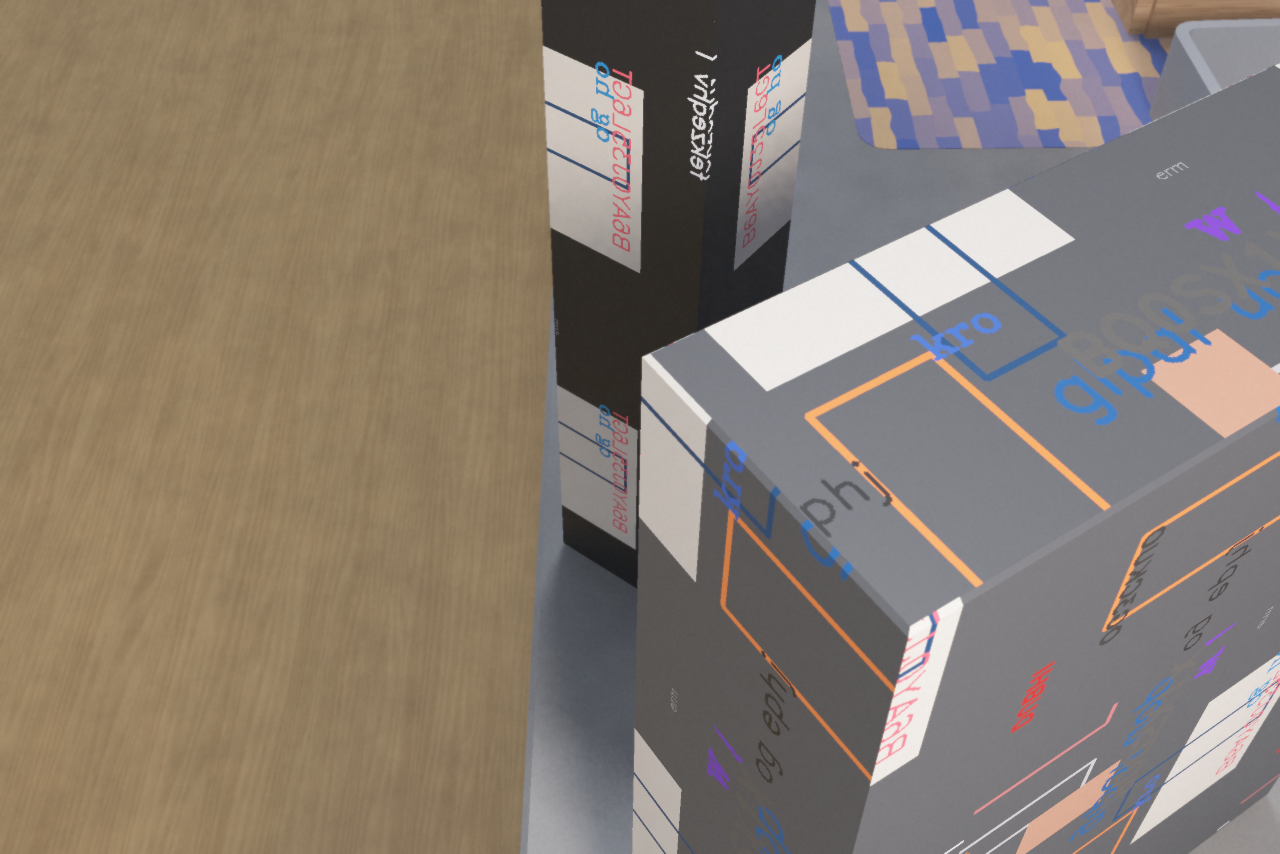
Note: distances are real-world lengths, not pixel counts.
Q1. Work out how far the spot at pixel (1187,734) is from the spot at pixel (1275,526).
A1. My estimate is 7.4cm.

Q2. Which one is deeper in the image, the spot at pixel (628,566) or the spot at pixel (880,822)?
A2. Farther: the spot at pixel (628,566)

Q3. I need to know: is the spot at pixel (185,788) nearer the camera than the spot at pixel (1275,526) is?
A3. No.

